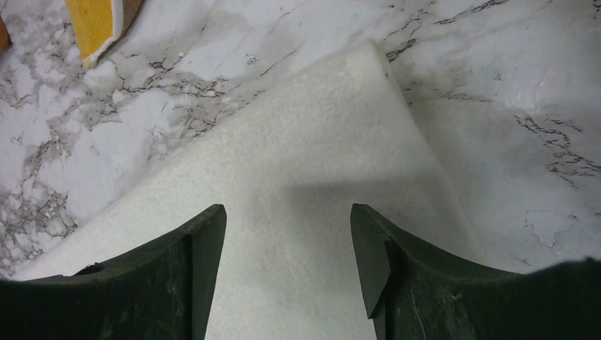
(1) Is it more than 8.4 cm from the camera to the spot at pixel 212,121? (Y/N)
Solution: Y
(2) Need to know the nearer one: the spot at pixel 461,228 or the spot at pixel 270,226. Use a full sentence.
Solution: Of the spot at pixel 461,228 and the spot at pixel 270,226, nearest the camera position is the spot at pixel 461,228.
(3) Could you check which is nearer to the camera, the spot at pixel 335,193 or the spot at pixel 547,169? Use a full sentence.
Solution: Comparing the spot at pixel 335,193 with the spot at pixel 547,169, the nearer to the camera is the spot at pixel 547,169.
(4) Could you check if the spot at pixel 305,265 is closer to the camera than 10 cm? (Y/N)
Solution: N
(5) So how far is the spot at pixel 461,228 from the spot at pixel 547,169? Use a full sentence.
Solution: The vector from the spot at pixel 461,228 to the spot at pixel 547,169 has a length of 4.1 cm.
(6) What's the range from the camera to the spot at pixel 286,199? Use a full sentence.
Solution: From the viewpoint of this photo, the spot at pixel 286,199 is 17.6 cm away.
